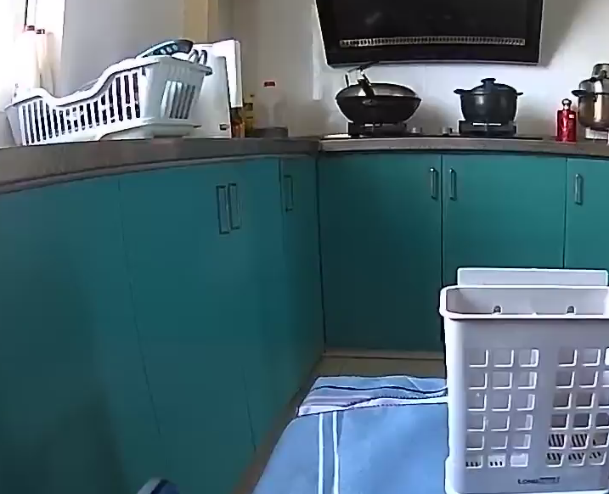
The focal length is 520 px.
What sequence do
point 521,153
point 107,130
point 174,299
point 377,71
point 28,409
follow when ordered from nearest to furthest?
point 28,409 < point 174,299 < point 107,130 < point 521,153 < point 377,71

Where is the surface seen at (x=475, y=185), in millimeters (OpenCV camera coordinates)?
(555, -214, 1661)

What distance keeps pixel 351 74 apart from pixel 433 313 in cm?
109.9

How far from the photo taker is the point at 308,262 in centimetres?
170.0

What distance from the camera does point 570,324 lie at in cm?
30.7

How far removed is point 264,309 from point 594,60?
1758 mm

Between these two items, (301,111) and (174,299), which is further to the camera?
(301,111)

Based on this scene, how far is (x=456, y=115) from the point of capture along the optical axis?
209.6cm

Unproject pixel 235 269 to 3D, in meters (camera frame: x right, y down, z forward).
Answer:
(-0.152, 0.047, 1.152)

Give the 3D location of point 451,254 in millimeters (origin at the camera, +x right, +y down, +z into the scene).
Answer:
(493, 19, 1722)

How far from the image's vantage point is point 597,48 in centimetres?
190.5

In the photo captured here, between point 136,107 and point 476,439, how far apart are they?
0.874 metres

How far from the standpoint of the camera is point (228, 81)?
4.022 ft

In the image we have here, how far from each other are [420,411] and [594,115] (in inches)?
72.02

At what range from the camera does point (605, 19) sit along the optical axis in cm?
187.5

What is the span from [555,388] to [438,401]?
7.88 inches

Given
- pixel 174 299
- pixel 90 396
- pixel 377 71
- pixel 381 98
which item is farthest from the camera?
pixel 377 71

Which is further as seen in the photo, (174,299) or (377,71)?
(377,71)

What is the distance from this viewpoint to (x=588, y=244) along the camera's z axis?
5.205 ft

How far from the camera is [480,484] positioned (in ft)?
1.162

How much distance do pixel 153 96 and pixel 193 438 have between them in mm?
652

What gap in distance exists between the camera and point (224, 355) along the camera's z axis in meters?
1.083

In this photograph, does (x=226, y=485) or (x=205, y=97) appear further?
(x=205, y=97)
